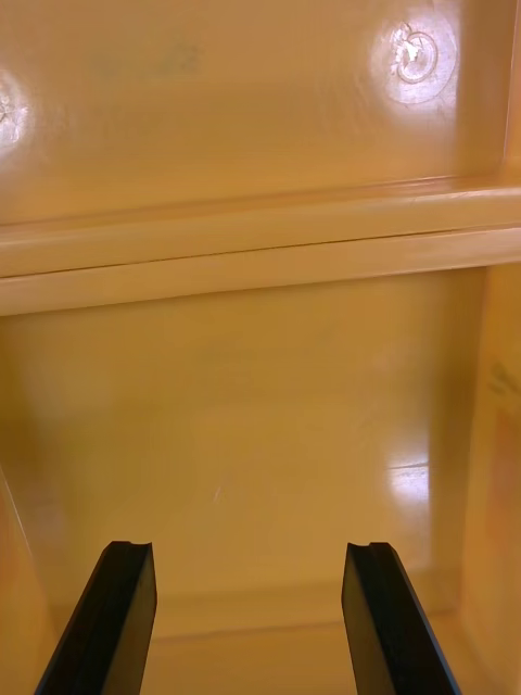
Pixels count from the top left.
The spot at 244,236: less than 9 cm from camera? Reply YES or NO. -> NO.
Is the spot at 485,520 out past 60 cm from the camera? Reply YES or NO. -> NO.
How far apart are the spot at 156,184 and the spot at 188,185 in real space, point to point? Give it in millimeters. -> Straight line: 16 mm.
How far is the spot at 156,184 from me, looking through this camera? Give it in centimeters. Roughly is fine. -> I'd say 22 cm.
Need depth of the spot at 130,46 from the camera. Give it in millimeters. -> Estimated at 198 mm.
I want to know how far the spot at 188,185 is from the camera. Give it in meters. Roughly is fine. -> That's 0.22 m.
